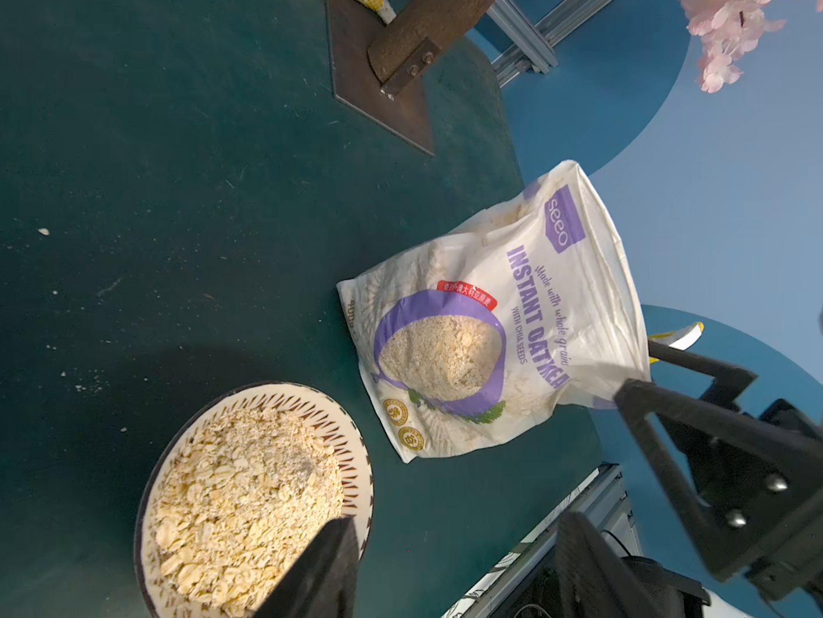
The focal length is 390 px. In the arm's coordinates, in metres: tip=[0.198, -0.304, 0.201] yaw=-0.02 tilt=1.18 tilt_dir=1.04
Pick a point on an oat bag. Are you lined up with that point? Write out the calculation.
Oat bag: pixel (494, 321)
Spot straight below the gripper: (209, 514)
Offset right in the picture ≈ 0.091 m
Offset up in the picture ≈ 0.093 m
Picture right, in the arm's axes = (cos(yaw), sin(yaw)) = (cos(-0.02), sin(-0.02)) = (1.000, -0.020)
Picture up, in the arm's axes = (-sin(yaw), cos(yaw)) = (0.020, 1.000)
Move = offset right * picture right + offset up * picture up = 0.091 * (1.000, -0.020) + 0.093 * (0.020, 1.000) = (0.093, 0.091) m
New position = tip + move = (0.198, -0.304) + (0.093, 0.091) = (0.291, -0.213) m
Distance to move = sqrt(0.093^2 + 0.091^2) = 0.130 m
Lined up (within 0.02 m)? 0.130 >= 0.02, so no
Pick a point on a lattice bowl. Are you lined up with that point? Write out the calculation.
Lattice bowl: pixel (297, 398)
Spot straight below the gripper: (209, 514)
Offset right in the picture ≈ 0.027 m
Offset up in the picture ≈ 0.054 m
Picture right, in the arm's axes = (cos(yaw), sin(yaw)) = (cos(-0.02), sin(-0.02)) = (1.000, -0.020)
Picture up, in the arm's axes = (-sin(yaw), cos(yaw)) = (0.020, 1.000)
Move = offset right * picture right + offset up * picture up = 0.027 * (1.000, -0.020) + 0.054 * (0.020, 1.000) = (0.028, 0.053) m
New position = tip + move = (0.198, -0.304) + (0.028, 0.053) = (0.226, -0.251) m
Distance to move = sqrt(0.028^2 + 0.053^2) = 0.060 m
Lined up (within 0.02 m)? 0.060 >= 0.02, so no
